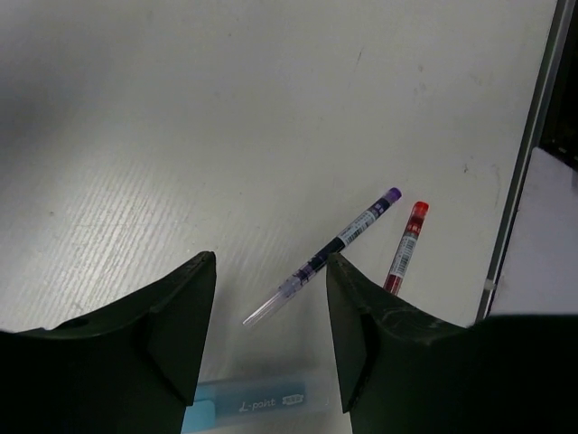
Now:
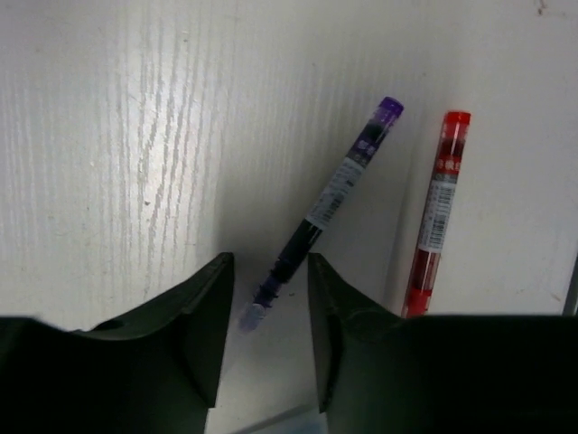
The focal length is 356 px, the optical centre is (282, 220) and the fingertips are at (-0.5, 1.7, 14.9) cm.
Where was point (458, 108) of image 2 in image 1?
[422, 200]
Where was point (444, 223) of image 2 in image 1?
[407, 261]
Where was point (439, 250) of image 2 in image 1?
[402, 276]
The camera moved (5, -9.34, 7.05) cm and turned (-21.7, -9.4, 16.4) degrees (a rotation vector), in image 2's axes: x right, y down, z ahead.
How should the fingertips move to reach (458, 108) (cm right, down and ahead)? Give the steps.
In image 1: (422, 200)
Lens distortion: small
Without the rotation = (422, 200) rotated by (21.7, 9.4, -16.4) degrees = (483, -12)
Shift in y = -12 − 108 = -120 px
Pixels from centre = -12 − 220 = -232 px
Depth = (focal length × move down − pixels from centre × move ahead) / shift = (356 × (-9.34) − (-232) × 7.05) / (-120) = (-3325.04 − (-1635.6)) / (-120) = -1689.44 / (-120) = 14.1 cm
Right of the camera = (x − centre x) × depth / focal length = (458 − 282) × 14.1 / 356 = 7.0 cm
Down from the camera = (y − centre y) × depth / focal length = (108 − 220) × 14.1 / 356 = -4.4 cm
Offset = (right, down, depth) − fingertips = (7.0, -4.4, 14.1) − (-0.5, 1.7, 14.9) = (7.5, -6.1, -0.8) cm
Is that point where the fingertips would close? no
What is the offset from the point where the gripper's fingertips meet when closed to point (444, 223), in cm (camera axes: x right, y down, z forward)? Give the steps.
In image 1: (407, 261)
Lens distortion: small
Without the rotation = (407, 261) rotated by (21.7, 9.4, -16.4) degrees = (472, 71)
Shift in y = 71 − 223 = -152 px
Pixels from centre = 71 − 220 = -149 px
Depth = (focal length × move down − pixels from centre × move ahead) / shift = (356 × (-9.34) − (-149) × 7.05) / (-152) = (-3325.04 − (-1050.45)) / (-152) = -2274.59 / (-152) = 15.0 cm
Right of the camera = (x − centre x) × depth / focal length = (444 − 282) × 15.0 / 356 = 6.8 cm
Down from the camera = (y − centre y) × depth / focal length = (223 − 220) × 15.0 / 356 = 0.1 cm
Offset = (right, down, depth) − fingertips = (6.8, 0.1, 15.0) − (-0.5, 1.7, 14.9) = (7.3, -1.6, 0.1) cm
Is that point where the fingertips would close? no
